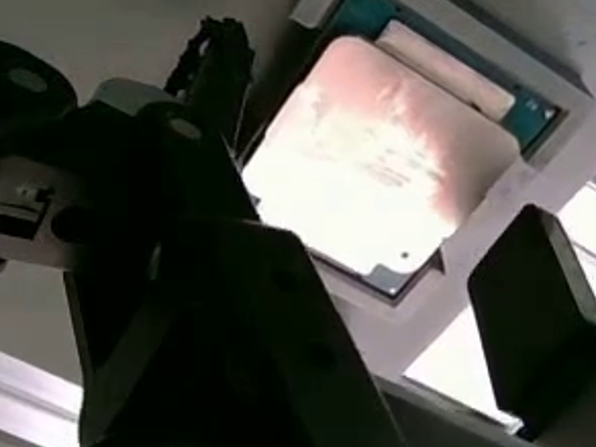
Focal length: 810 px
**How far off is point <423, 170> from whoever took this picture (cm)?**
15.4

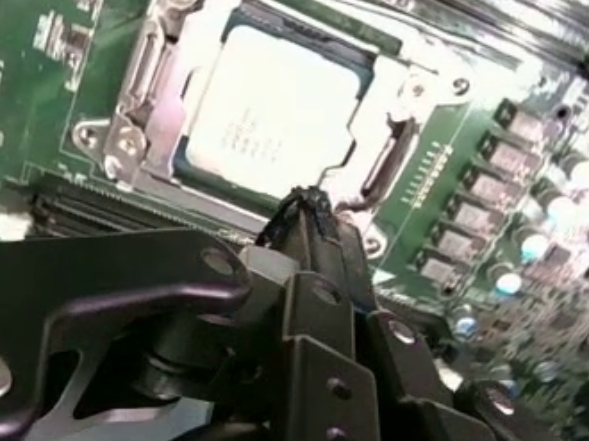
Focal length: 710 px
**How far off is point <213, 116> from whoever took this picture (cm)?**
20.4

